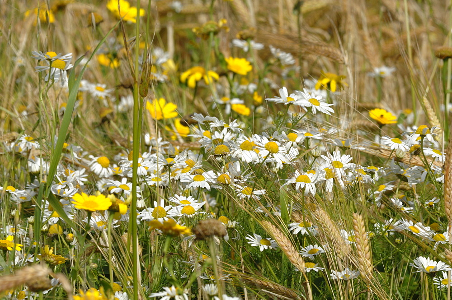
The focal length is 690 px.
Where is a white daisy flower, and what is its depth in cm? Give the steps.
Position in the image: (303, 182)
Endpoints: (281, 179), (318, 181)
Span in the image = √((318 - 281)² + (181 - 179)²) = 37 px
Real span ≈ 4.0 cm
Distance = focal length · real span / span in the image = 690 · 4.0 / 37 = 74.6 cm
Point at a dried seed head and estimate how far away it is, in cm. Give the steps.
Position in the image: (209, 229)
Endpoints: (191, 230), (225, 227)
Span in the image = √((225 - 191)² + (230 - 227)²) = 34 px
Real span ≈ 2.9 cm
Distance = focal length · real span / span in the image = 690 · 2.9 / 34 = 58.9 cm
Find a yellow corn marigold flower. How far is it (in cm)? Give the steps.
Position in the image: (169, 228)
Endpoints: (149, 223), (190, 232)
Span in the image = √((190 - 149)² + (232 - 223)²) = 42 px
Real span ≈ 3.7 cm
Distance = focal length · real span / span in the image = 690 · 3.7 / 42 = 60.8 cm
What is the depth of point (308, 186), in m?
0.755
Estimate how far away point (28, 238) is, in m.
0.814
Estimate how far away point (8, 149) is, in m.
0.943
